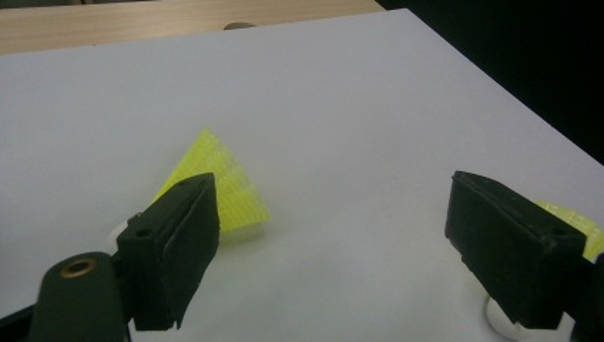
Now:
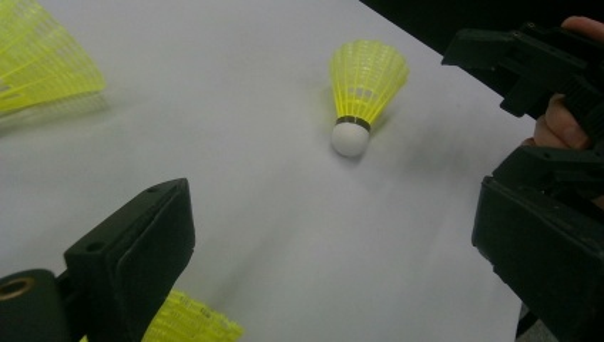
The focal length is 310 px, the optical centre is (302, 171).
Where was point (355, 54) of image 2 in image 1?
hidden
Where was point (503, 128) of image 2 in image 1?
out of view
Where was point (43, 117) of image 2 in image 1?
hidden
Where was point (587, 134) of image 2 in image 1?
out of view
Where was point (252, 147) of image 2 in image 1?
[396, 302]
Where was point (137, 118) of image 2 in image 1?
[288, 250]
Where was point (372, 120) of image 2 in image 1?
hidden
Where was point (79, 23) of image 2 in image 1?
[248, 130]
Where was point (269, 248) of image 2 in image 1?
out of view
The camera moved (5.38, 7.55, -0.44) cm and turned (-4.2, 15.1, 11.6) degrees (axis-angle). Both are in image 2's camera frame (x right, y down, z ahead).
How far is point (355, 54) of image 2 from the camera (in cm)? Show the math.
Same point in image 1: hidden, so can't triangulate
Estimated depth ≈ 22.9 cm
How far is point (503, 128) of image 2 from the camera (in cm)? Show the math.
Same point in image 1: out of view, so can't triangulate
Estimated depth ≈ 33.7 cm
